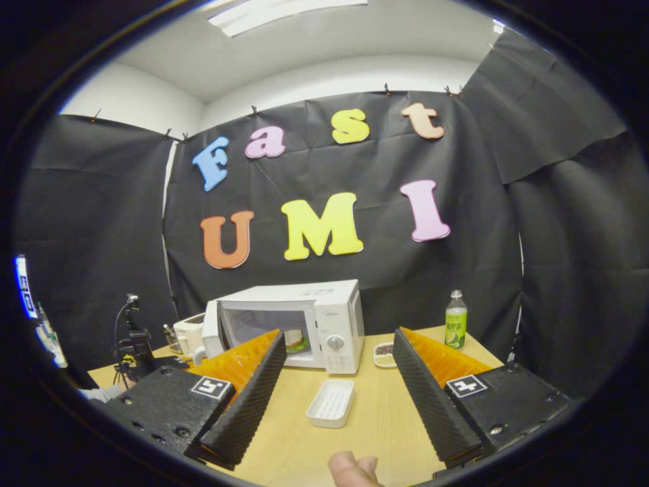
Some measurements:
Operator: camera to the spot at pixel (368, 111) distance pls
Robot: 97.2 centimetres
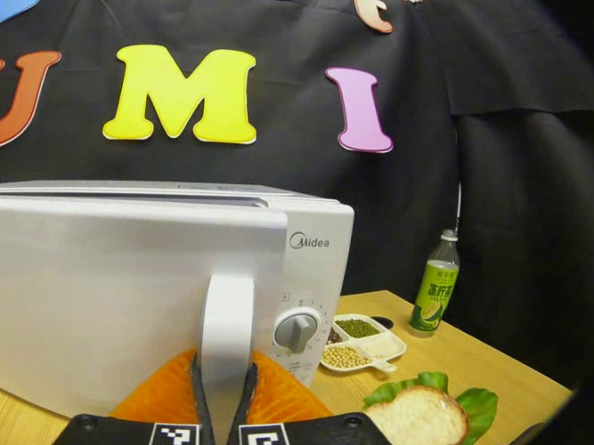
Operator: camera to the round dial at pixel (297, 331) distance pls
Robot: 21.6 centimetres
